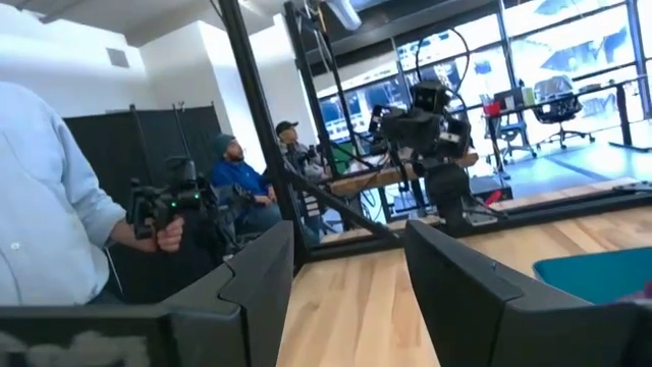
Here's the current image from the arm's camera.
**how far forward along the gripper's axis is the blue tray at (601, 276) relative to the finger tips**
Around 23.2 cm forward.

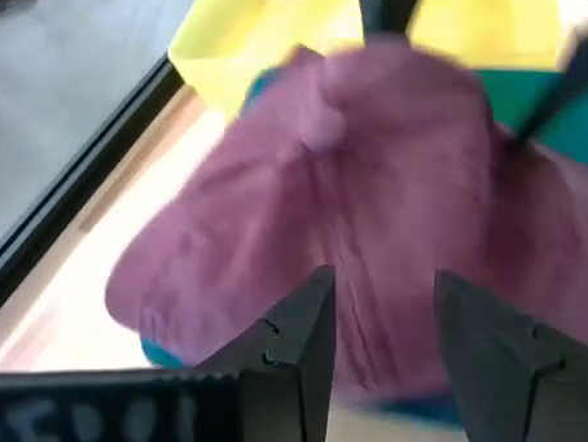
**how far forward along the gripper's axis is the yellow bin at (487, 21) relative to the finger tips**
Around 27.7 cm forward.

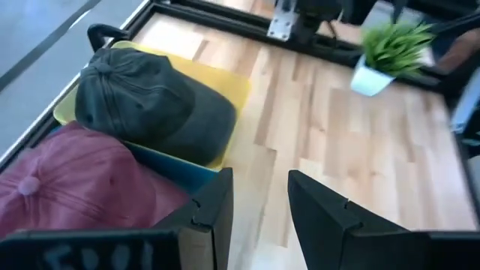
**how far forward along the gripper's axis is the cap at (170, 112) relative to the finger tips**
Around 21.0 cm forward.

